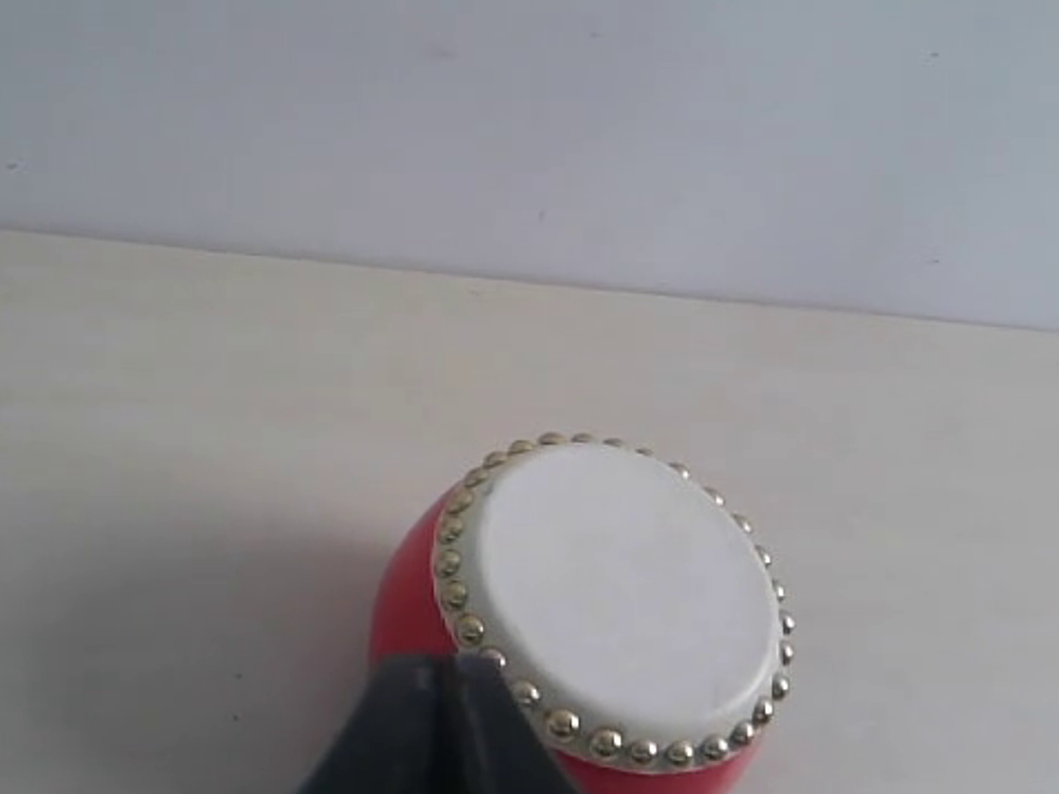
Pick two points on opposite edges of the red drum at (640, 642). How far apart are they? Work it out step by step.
True span: about 12.6 cm
Endpoints: (440, 500), (764, 731)
Span in the image = sqrt((764 - 440)^2 + (731 - 500)^2) = 398 px
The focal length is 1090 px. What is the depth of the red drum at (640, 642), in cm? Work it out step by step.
Distance from the camera = focal length * true span / span in the image = 1090 * 12.6 / 398 = 34.5 cm
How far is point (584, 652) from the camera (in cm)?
33.2
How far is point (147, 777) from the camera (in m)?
0.382
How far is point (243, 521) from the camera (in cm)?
46.0
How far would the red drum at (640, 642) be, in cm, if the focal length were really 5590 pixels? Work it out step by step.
Distance from the camera = focal length * true span / span in the image = 5590 * 12.6 / 398 = 177.0 cm
